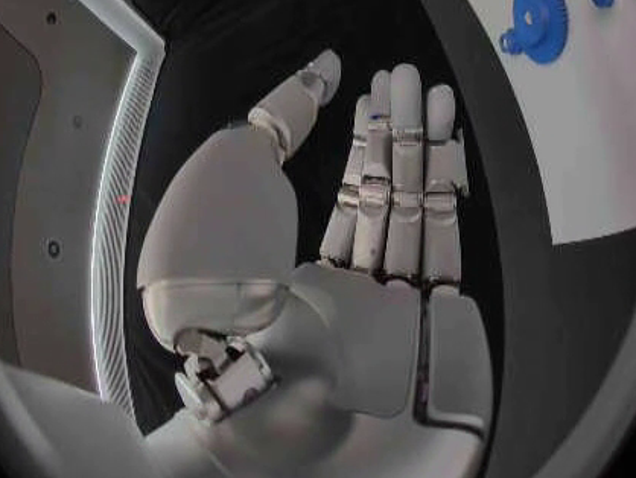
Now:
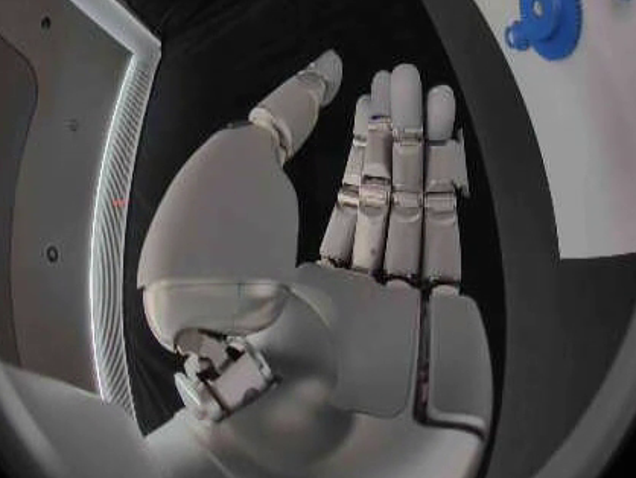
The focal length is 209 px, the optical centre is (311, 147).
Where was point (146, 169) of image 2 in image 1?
[149, 167]
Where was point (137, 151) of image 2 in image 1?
[140, 149]
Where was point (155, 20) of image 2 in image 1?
[160, 20]
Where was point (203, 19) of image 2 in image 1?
[207, 19]
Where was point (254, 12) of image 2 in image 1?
[259, 14]
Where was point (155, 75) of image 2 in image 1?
[159, 73]
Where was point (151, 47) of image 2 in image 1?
[155, 46]
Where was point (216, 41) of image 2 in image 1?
[221, 42]
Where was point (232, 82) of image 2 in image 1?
[236, 83]
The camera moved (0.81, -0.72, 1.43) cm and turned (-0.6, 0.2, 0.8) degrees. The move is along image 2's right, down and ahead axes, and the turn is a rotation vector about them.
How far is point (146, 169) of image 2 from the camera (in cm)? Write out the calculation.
Match in image 1: (149, 167)
Lens distortion: too large to triangulate
Estimated depth ≈ 116.9 cm
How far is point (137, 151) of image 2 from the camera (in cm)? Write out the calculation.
Match in image 1: (140, 149)
Lens distortion: too large to triangulate
Estimated depth ≈ 127.5 cm
